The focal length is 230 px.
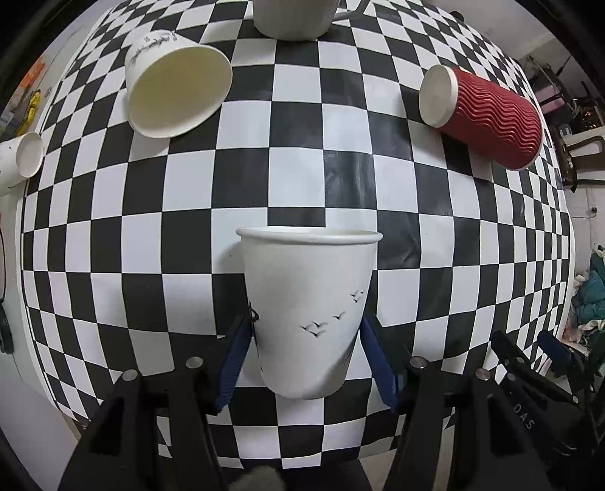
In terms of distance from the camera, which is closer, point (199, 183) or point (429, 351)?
point (199, 183)

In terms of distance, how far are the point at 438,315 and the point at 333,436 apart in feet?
0.565

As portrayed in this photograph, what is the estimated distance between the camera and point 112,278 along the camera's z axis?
0.165 m

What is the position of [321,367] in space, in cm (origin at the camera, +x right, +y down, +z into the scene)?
(0.8, 5.4, 10.4)

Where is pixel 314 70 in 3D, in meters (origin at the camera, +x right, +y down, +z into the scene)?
(0.010, -0.191, 0.182)

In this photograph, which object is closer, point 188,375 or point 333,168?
point 188,375

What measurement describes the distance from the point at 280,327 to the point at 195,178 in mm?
148

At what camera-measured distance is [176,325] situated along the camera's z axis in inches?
6.89

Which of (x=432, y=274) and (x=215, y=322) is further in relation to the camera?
(x=432, y=274)

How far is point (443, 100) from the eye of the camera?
0.456 feet

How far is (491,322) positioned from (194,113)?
0.397 m

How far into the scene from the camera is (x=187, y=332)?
0.578ft

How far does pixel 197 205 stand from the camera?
0.175 metres

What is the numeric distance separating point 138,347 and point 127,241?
101 millimetres

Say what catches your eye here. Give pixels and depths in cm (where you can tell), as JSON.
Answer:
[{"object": "white paper cup", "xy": [174, 83]}, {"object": "checkered tablecloth", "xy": [295, 181], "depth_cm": 18.4}, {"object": "red ribbed cup", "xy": [483, 117]}]

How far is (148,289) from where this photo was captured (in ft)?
0.561

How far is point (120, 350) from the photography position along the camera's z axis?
0.167 m

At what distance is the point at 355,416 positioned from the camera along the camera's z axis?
197mm
